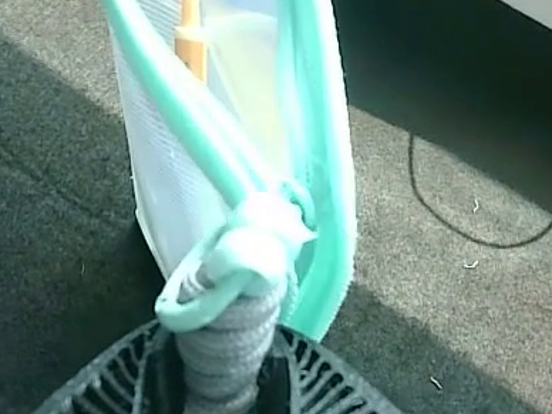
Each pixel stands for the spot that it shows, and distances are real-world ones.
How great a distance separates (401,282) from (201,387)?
23.7cm

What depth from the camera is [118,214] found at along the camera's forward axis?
0.323 meters

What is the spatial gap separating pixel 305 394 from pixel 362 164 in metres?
0.279

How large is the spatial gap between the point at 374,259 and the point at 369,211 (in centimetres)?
3.0

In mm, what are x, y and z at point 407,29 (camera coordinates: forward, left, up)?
(436, -86, 117)

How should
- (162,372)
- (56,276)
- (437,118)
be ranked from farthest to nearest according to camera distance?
(437,118), (56,276), (162,372)

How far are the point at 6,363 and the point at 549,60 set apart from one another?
0.377 meters

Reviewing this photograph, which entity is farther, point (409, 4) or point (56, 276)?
point (409, 4)

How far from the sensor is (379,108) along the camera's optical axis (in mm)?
400

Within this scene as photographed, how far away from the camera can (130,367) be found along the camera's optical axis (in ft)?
0.370

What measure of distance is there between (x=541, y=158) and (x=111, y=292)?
26.5 cm

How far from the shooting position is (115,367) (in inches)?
4.39

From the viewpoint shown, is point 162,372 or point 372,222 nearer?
point 162,372

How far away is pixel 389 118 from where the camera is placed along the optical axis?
39.7 cm

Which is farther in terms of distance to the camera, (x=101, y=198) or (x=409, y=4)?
(x=409, y=4)

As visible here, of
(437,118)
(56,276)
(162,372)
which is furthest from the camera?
(437,118)

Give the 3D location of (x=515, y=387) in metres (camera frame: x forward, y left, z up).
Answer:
(0.325, -0.118, -0.090)

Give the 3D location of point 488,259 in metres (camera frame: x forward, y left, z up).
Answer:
(0.359, -0.116, -0.029)

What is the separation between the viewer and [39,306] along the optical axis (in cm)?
29.4

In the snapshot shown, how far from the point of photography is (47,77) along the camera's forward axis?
0.354 metres

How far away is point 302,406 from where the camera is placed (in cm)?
10.5

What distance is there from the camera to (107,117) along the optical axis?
352 millimetres

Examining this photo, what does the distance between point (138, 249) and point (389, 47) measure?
8.58 inches
